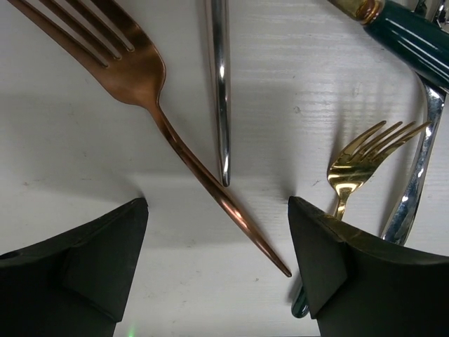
**Question:** If the teal handle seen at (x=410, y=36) were reflected across the gripper in the camera view, which side of the gripper would it end up on, left or right?
**Answer:** left

**Question:** From the camera's view, does the teal handle add to the count of things on the gripper's right side?
**Answer:** yes

